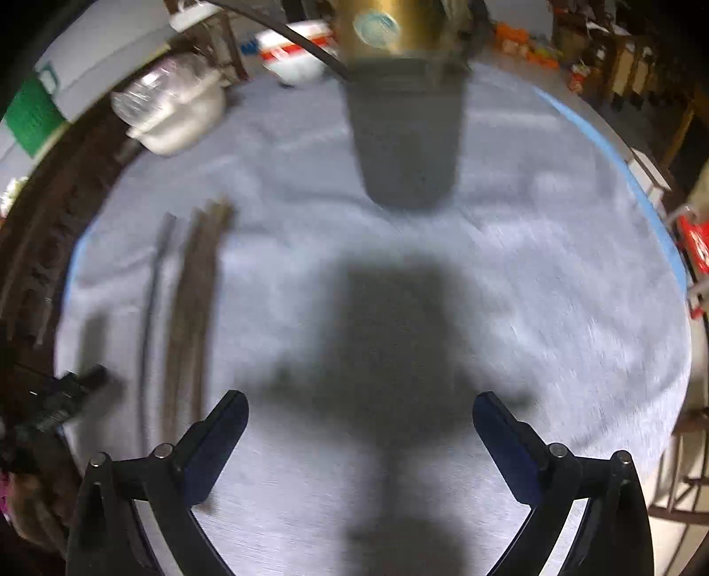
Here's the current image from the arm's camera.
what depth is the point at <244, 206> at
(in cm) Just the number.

21.1

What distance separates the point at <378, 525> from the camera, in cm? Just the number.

11.3

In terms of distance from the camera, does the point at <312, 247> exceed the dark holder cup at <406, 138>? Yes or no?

yes

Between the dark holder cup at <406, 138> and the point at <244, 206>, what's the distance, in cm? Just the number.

15.2

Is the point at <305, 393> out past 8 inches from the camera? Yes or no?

no

